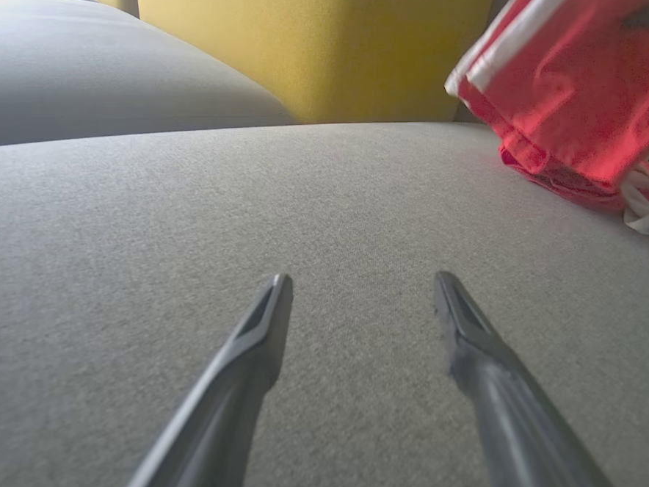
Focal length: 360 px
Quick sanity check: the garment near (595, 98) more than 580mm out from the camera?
nope
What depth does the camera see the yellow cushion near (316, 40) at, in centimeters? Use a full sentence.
The yellow cushion near (316, 40) sits 52.5cm from the camera.
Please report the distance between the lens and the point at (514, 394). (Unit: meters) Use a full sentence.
The point at (514, 394) is at a depth of 0.061m.
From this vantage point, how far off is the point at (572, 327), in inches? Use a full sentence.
The depth of the point at (572, 327) is 6.7in.
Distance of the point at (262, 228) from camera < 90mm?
nope
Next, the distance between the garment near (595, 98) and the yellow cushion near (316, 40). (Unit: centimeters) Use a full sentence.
The 3D distance between the garment near (595, 98) and the yellow cushion near (316, 40) comes to 40.3cm.
